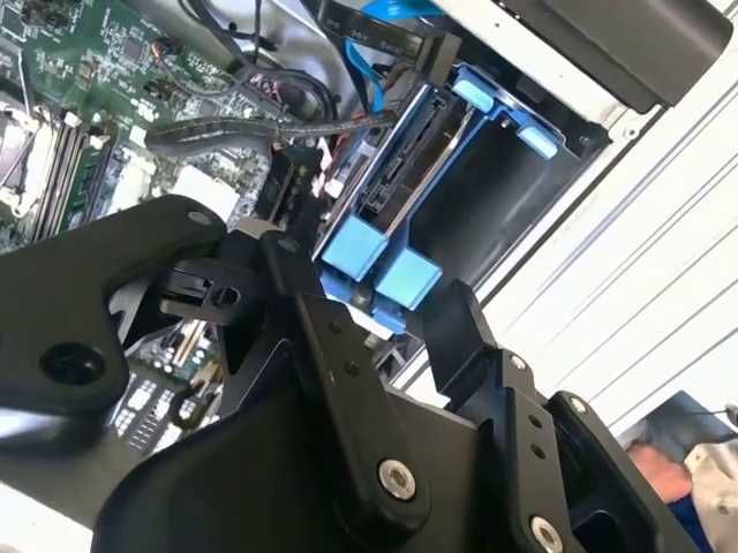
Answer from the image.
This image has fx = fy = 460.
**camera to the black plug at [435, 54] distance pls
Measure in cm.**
Roughly 13 cm from the viewpoint.

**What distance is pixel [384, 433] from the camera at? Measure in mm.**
Maybe 72 mm.

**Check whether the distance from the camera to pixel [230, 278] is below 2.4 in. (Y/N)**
N

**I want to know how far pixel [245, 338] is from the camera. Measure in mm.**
Roughly 107 mm.

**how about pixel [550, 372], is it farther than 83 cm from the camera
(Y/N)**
N

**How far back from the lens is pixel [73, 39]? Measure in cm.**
That's 30 cm.

